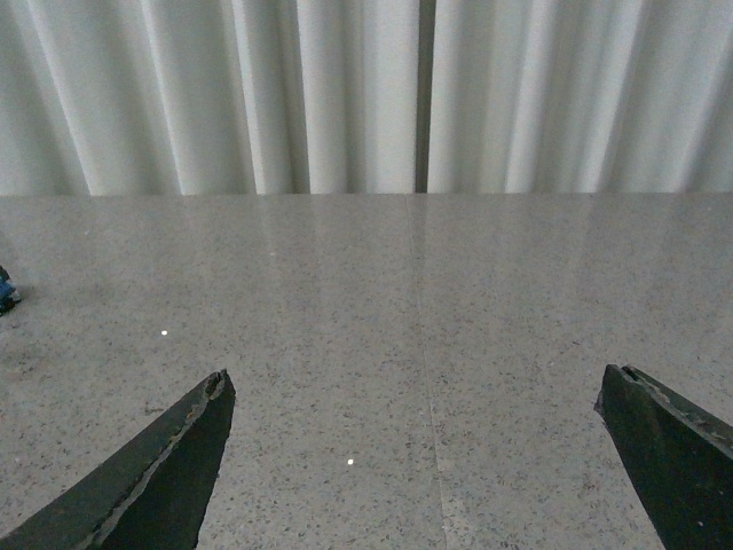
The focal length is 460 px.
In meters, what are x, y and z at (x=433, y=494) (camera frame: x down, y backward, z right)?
(0.120, -0.255, 0.037)

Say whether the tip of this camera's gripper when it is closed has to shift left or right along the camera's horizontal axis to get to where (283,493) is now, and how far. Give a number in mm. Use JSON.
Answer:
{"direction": "left", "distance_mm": 55}

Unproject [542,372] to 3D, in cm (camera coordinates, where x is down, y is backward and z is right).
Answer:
(6.9, -34.0, 13.1)

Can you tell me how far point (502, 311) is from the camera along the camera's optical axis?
16.15 inches

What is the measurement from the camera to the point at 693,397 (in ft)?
1.04

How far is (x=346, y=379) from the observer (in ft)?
1.10

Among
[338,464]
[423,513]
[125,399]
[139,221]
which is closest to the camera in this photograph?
[423,513]

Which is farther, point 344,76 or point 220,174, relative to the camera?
point 220,174

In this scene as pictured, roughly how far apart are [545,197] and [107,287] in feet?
1.89

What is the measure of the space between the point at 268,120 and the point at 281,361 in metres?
0.42

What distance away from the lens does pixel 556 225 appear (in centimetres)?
57.8

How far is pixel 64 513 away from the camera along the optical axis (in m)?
0.06

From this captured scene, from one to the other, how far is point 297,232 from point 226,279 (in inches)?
5.07

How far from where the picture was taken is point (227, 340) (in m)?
0.38

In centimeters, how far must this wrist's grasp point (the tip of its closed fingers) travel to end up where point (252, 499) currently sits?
19.7

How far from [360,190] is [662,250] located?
16.59 inches

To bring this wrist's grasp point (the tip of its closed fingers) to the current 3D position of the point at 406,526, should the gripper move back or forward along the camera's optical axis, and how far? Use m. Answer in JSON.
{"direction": "forward", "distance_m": 0.139}

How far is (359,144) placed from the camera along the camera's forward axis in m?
0.69

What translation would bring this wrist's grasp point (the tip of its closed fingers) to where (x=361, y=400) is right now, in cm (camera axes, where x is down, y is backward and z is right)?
(6.1, -21.8, -1.2)

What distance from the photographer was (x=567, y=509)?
0.25 meters

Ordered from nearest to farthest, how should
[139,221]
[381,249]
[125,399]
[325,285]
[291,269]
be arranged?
1. [125,399]
2. [325,285]
3. [291,269]
4. [381,249]
5. [139,221]

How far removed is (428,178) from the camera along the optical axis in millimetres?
693

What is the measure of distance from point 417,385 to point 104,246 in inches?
16.51

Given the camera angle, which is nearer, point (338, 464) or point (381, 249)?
point (338, 464)

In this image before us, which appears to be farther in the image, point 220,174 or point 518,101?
point 220,174

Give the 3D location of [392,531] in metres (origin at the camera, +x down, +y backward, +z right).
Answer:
(0.132, -0.238, 0.013)

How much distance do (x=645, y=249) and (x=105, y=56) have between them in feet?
2.44
